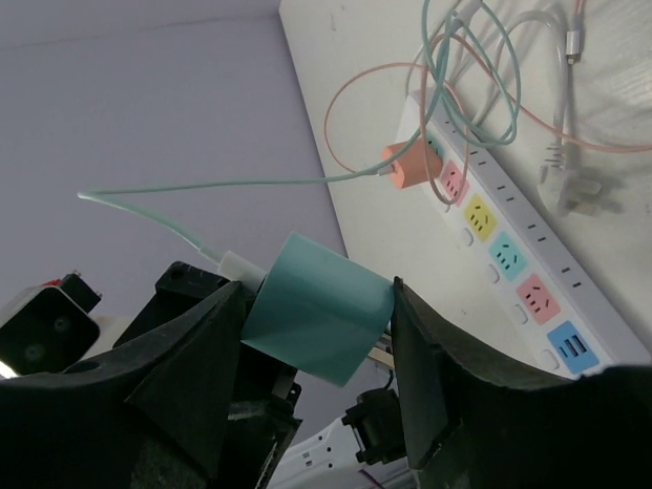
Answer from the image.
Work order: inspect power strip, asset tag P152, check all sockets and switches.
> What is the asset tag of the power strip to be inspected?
P152
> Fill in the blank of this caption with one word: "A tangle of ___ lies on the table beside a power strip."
Cables
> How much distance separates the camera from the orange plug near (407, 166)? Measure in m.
0.382 metres
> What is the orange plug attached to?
The orange plug is in the white power strip.
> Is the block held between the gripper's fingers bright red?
No, the block held by the gripper is a pale teal colour.
